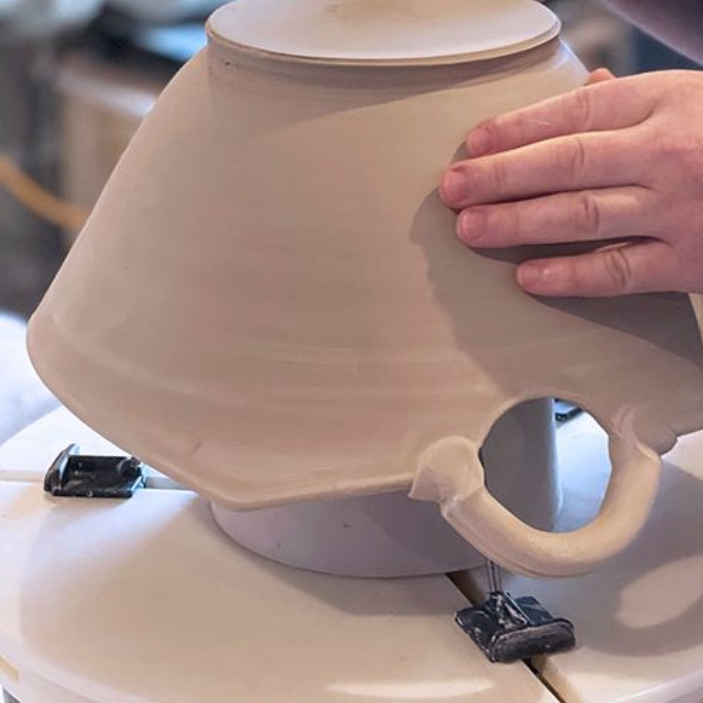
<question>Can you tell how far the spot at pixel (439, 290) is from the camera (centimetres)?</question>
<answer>Approximately 82.0 cm</answer>
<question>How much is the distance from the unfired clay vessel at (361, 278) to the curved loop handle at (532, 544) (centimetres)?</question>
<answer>Approximately 12.2 cm</answer>
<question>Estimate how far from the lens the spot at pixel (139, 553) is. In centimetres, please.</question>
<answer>Approximately 88.7 cm</answer>
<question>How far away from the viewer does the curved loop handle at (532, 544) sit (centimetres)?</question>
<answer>Approximately 78.6 cm</answer>
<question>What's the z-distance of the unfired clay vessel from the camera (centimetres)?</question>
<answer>Approximately 81.6 cm</answer>
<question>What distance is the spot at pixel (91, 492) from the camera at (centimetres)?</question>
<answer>Approximately 92.4 cm</answer>
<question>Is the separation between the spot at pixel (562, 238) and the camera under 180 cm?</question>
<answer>Yep</answer>
